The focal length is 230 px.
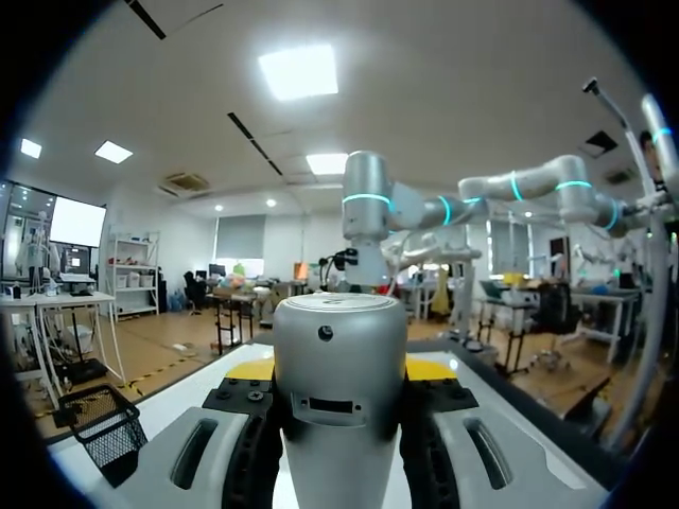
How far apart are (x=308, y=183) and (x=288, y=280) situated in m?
2.37

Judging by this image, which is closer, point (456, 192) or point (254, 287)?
point (254, 287)

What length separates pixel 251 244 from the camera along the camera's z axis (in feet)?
17.05

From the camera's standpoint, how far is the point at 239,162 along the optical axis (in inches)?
115.56

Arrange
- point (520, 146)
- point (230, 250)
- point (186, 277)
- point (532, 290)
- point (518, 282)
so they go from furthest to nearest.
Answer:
point (230, 250) → point (186, 277) → point (518, 282) → point (532, 290) → point (520, 146)

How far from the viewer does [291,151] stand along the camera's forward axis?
9.160ft

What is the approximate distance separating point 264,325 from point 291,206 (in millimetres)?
3215

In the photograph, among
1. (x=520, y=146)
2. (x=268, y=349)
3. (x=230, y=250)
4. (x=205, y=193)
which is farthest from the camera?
(x=230, y=250)

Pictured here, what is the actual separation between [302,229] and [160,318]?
377.6 cm

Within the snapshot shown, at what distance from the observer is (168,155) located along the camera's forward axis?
226.2cm

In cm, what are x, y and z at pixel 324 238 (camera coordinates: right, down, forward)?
(-48.1, -56.7, 525.9)

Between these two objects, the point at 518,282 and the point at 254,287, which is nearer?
the point at 254,287

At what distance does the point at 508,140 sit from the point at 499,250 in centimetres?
372.2

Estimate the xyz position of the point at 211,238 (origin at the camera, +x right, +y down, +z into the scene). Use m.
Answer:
(-3.701, -0.672, 5.465)

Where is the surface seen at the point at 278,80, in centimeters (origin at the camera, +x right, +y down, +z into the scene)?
(-56.4, -155.7, 138.9)

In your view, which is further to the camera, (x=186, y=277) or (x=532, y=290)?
(x=186, y=277)

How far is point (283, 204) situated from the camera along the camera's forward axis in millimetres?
4741

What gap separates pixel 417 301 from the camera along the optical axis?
4.57 metres

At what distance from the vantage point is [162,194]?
355.7 centimetres

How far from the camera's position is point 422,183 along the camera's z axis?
3.76 metres

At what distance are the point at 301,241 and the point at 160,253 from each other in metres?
3.46

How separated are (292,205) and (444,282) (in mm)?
3565

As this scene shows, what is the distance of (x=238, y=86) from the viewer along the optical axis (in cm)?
142.6
